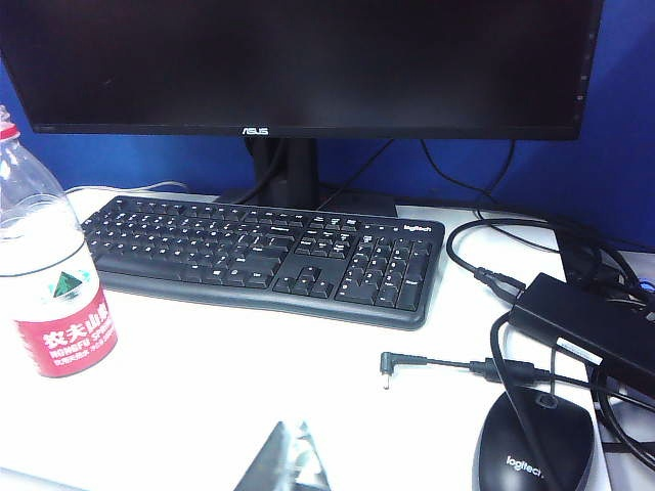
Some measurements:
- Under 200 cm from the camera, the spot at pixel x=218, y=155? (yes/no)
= yes
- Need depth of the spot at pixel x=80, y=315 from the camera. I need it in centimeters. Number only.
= 33.3
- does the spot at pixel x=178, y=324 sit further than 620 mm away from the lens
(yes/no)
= no
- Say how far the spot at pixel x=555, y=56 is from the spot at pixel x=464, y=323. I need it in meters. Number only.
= 0.235
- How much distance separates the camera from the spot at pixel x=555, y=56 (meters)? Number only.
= 0.380
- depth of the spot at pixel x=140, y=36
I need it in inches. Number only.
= 18.5
